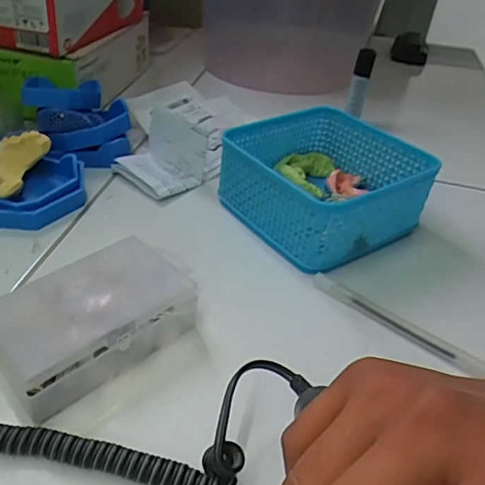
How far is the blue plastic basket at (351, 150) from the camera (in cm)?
41.2
